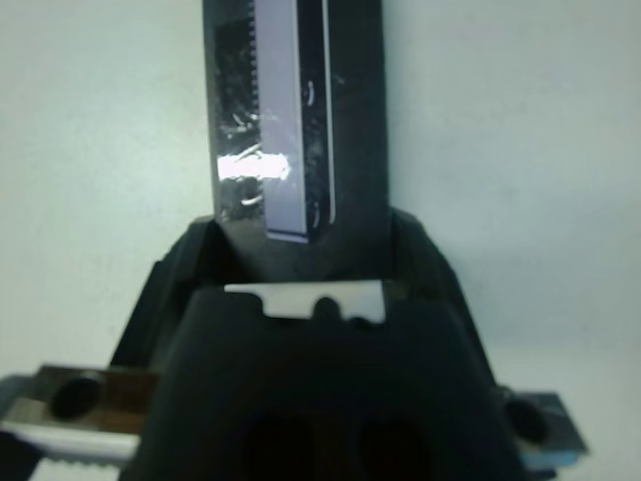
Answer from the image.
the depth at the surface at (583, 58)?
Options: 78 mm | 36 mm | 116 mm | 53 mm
116 mm
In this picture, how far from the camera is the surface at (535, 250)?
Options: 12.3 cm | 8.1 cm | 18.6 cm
12.3 cm
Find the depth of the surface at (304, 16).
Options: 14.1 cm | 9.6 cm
9.6 cm
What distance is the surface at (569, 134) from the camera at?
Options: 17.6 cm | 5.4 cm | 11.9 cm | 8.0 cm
11.9 cm
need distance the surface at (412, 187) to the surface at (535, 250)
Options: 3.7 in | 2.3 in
2.3 in
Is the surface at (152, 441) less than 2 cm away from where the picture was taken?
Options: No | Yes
No
